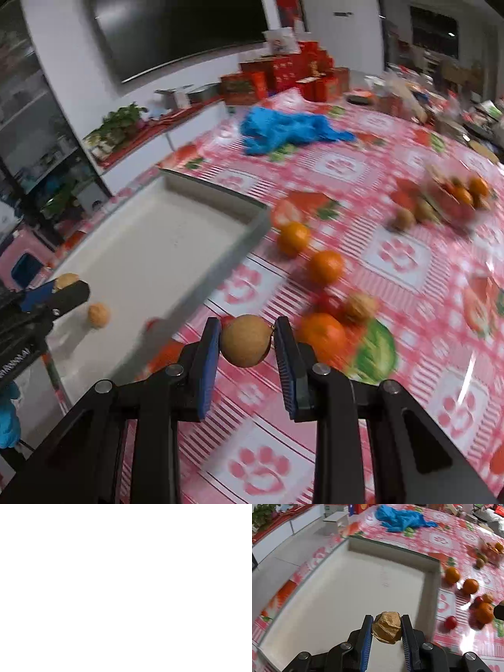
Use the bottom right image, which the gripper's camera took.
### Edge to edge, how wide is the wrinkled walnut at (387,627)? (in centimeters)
2.3 cm

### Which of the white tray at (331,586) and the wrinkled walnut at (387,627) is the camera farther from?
The white tray

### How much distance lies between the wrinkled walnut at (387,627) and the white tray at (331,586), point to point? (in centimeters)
17.5 cm

